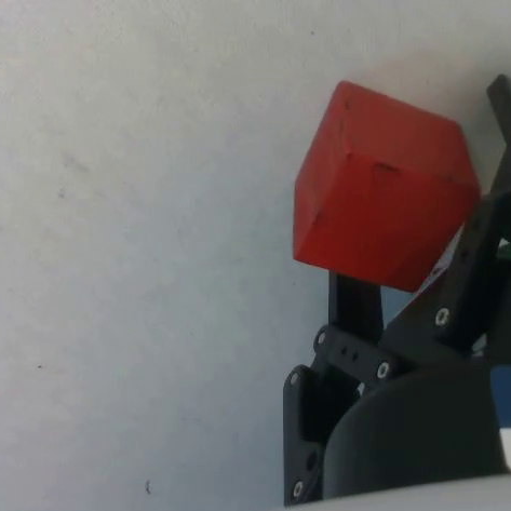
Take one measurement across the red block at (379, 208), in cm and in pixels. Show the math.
True size ≈ 6.6 cm
Edges: (354, 277), (417, 108)
Size in the image = sqrt((417 - 354)^2 + (277 - 108)^2) = 180 px
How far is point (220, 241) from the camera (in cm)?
28.4
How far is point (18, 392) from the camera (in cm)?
34.8
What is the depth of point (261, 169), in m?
0.260
